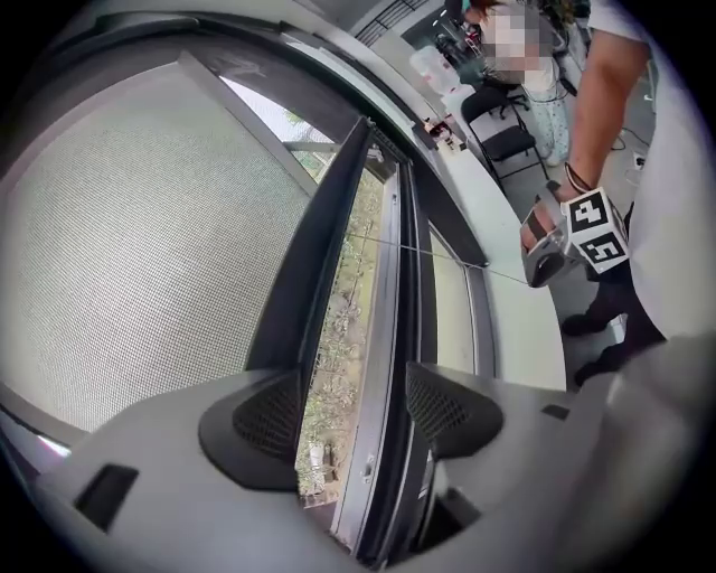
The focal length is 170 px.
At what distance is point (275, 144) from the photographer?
39.6 cm

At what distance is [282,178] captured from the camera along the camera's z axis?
0.457m

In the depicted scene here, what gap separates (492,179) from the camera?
0.901 meters

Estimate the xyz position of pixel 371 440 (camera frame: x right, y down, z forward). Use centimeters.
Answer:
(1.9, 18.4, 15.7)

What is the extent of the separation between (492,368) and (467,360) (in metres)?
0.127

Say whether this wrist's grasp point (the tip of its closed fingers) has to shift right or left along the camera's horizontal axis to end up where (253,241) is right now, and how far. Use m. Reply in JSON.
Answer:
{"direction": "left", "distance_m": 0.255}

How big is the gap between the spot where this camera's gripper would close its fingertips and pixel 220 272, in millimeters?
350

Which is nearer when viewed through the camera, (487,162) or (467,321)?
(467,321)

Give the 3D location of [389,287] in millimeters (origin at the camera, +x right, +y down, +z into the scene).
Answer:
(51, 4, 250)

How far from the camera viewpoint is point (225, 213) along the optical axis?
0.309 meters

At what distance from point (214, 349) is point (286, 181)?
50.7 cm

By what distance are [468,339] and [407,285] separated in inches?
27.01

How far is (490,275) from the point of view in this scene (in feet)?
2.436

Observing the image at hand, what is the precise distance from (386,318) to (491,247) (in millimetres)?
938

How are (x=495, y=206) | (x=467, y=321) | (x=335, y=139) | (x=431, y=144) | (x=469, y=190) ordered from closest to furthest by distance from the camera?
(x=335, y=139) → (x=467, y=321) → (x=495, y=206) → (x=469, y=190) → (x=431, y=144)

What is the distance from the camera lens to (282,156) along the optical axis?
42.9 centimetres

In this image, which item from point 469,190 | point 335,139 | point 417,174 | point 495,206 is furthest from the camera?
point 469,190

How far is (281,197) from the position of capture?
17.67 inches

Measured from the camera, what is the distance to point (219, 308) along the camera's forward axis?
0.284 metres

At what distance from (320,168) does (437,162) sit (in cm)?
166.3

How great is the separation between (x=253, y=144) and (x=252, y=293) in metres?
0.440

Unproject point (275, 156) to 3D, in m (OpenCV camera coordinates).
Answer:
(-0.251, -0.404, 0.426)

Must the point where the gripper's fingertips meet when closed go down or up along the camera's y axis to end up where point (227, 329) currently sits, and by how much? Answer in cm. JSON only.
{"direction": "down", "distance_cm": 3.9}

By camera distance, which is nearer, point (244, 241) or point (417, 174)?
point (244, 241)

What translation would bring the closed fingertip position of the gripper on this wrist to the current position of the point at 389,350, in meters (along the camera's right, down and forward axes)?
(0.034, 0.028, 0.088)

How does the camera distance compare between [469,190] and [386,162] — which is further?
[469,190]

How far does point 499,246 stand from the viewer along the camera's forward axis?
2.456 feet
